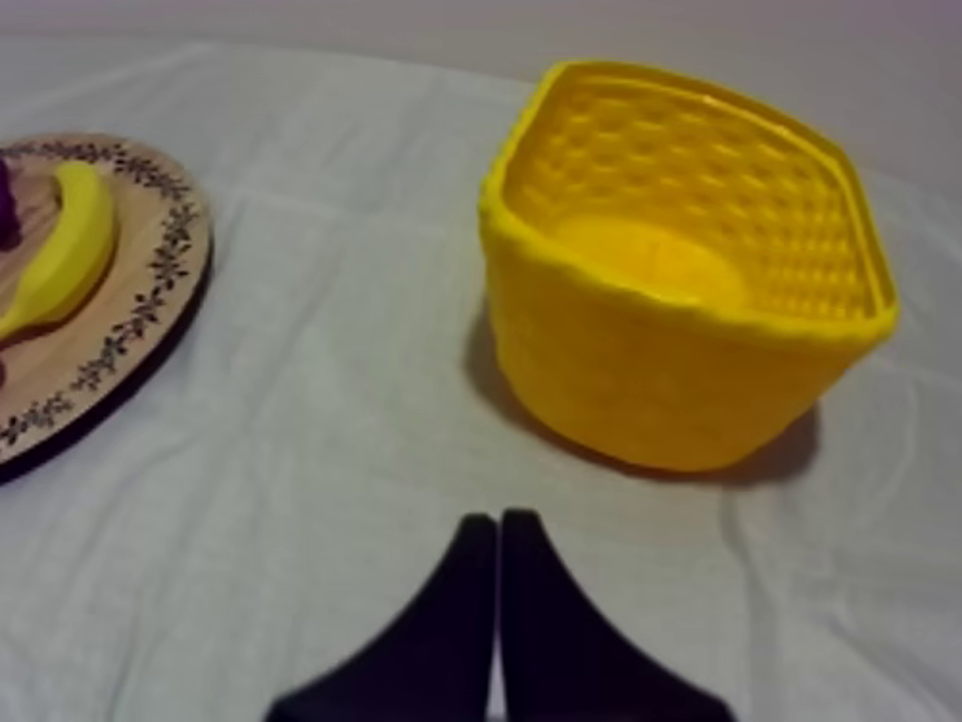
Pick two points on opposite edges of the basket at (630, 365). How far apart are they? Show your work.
Physical size ≈ 16.2 cm
Edges: (483, 180), (850, 364)
Size in the image = √((850 - 483)² + (364 - 180)²) = 411 px
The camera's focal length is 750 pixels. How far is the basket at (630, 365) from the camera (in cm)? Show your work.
Distance from the camera = focal length × physical size / size in the image = 750 × 16.2 / 411 = 29.6 cm
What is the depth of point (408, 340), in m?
0.367
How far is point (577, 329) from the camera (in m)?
0.277
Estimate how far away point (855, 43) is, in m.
0.550
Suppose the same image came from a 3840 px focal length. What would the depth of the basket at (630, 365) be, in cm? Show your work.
Distance from the camera = focal length × physical size / size in the image = 3840 × 16.2 / 411 = 151.4 cm
